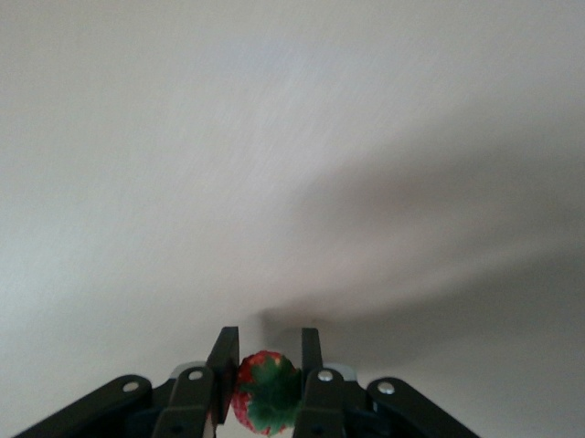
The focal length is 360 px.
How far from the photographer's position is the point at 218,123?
16.9 cm

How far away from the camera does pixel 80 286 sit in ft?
0.682

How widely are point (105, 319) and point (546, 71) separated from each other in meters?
0.250

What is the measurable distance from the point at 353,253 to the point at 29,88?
0.638 ft

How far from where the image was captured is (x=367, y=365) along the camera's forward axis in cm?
17.3

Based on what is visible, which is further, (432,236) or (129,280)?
(129,280)

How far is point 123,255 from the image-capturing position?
196 mm

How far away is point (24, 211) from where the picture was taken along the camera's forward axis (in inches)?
8.16

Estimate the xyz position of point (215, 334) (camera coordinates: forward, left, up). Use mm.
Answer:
(191, 43, -62)

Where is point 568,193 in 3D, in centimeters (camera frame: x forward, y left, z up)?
(13.9, -10.9, 1.1)

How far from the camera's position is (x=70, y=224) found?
20.1 centimetres

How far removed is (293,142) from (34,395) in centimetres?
23.6

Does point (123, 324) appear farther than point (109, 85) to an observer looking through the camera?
Yes

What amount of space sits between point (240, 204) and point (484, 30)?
0.414ft

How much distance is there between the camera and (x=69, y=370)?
0.223 m

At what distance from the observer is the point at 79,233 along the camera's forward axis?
7.91 inches

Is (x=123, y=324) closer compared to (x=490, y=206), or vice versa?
(x=490, y=206)

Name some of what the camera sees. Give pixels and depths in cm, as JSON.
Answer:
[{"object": "strawberry", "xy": [267, 391], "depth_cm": 13.4}]
